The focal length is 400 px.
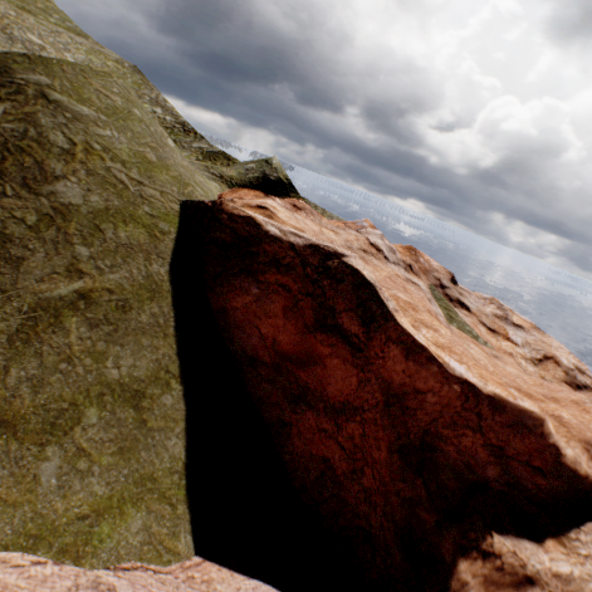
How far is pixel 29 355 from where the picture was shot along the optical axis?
559 inches

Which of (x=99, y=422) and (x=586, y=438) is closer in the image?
(x=99, y=422)

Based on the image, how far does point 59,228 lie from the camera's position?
16592mm

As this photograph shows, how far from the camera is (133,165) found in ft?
67.5

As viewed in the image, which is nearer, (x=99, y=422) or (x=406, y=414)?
(x=99, y=422)

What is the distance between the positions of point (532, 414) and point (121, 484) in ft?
57.5

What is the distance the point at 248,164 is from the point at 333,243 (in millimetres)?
20932

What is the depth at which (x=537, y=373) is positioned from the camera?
3220 centimetres

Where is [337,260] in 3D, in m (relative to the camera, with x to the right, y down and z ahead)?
(2.03, -1.72, 18.88)

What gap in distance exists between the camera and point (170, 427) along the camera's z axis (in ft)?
52.3

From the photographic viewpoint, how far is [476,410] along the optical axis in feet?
58.1

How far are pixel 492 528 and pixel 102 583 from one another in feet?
46.7

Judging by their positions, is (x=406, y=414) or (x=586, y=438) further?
(x=586, y=438)

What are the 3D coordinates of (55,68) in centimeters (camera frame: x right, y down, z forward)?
(-1225, -1178, 2106)

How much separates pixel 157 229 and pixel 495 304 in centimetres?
3116

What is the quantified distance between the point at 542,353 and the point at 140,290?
109 feet

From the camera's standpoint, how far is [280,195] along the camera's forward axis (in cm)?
4033

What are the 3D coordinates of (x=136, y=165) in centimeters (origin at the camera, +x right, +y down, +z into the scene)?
(-796, -667, 2068)

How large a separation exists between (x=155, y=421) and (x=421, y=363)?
10.7 metres

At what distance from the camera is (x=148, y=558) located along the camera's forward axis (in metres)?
13.2

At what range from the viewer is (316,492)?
56.9 ft

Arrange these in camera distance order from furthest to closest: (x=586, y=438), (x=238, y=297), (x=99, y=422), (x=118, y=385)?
(x=586, y=438)
(x=238, y=297)
(x=118, y=385)
(x=99, y=422)

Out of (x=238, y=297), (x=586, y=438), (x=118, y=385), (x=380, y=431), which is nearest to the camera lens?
(x=118, y=385)
